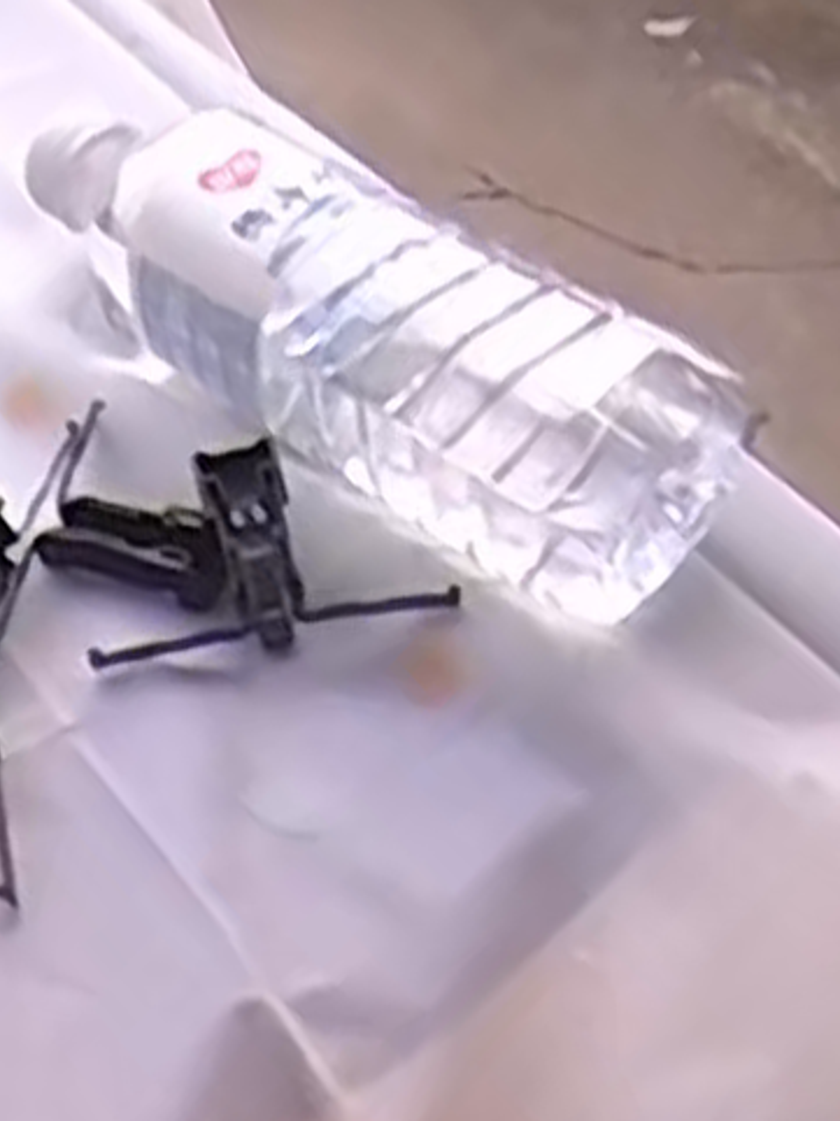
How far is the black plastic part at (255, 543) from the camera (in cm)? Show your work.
Edges: (36, 540), (460, 603)
Actual span ~ 10.1 cm
Span in the image = sqrt((460 - 36)**2 + (603 - 540)**2) = 429 px
Focal length ~ 1810 px
Depth = focal length * actual span / span in the image = 1810 * 10.1 / 429 = 42.6 cm
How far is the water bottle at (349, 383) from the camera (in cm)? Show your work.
Edges: (26, 162), (712, 517)
Actual span ~ 19.7 cm
Span in the image = sqrt((712 - 26)**2 + (517 - 162)**2) = 772 px
Depth = focal length * actual span / span in the image = 1810 * 19.7 / 772 = 46.2 cm
